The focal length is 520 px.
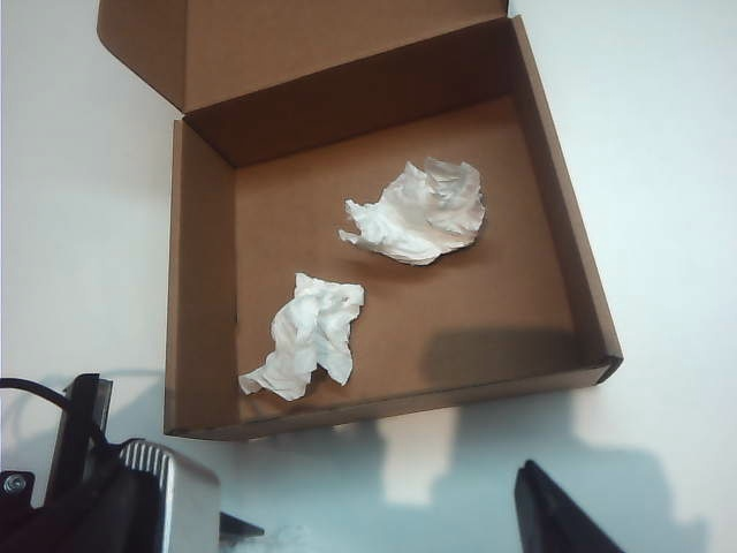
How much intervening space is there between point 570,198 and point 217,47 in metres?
0.224

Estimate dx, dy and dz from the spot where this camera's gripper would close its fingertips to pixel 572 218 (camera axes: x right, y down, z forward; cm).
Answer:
(9.3, -6.1, 12.7)

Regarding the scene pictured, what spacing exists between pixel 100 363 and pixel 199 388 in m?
0.118

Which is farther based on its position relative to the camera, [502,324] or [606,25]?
[606,25]

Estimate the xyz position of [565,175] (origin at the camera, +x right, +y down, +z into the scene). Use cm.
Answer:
(8.4, -4.3, 23.0)

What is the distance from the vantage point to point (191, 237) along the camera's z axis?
0.292 metres

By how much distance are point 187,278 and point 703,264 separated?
265 millimetres

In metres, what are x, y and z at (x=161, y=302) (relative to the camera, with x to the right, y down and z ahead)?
(-0.141, 0.018, 0.348)

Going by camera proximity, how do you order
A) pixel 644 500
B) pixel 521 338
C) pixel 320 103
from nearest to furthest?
pixel 644 500 → pixel 521 338 → pixel 320 103

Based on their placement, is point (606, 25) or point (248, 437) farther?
point (606, 25)

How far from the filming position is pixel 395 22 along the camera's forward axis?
0.284m

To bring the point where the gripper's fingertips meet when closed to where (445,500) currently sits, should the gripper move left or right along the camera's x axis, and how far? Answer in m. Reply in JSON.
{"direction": "right", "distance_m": 0.044}

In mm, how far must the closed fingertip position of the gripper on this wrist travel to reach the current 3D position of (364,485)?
193

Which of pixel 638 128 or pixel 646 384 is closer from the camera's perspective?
pixel 646 384

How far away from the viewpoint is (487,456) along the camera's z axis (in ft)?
0.859

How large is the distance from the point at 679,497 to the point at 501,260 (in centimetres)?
13.7

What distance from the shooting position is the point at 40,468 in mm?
334

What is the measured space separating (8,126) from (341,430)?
1.327 ft

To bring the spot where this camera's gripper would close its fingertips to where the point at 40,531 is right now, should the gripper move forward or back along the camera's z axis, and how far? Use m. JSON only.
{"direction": "back", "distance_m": 0.020}

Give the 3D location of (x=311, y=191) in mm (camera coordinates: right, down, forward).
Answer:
(-41, -54, 341)

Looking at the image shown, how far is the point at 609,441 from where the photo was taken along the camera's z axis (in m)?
0.249

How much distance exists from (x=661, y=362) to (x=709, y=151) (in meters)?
0.118

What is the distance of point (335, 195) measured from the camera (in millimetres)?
334

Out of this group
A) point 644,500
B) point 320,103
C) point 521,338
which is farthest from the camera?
point 320,103

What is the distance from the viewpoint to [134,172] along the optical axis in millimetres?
393

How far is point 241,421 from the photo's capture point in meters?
0.303

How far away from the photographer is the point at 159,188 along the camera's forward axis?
38.1 cm
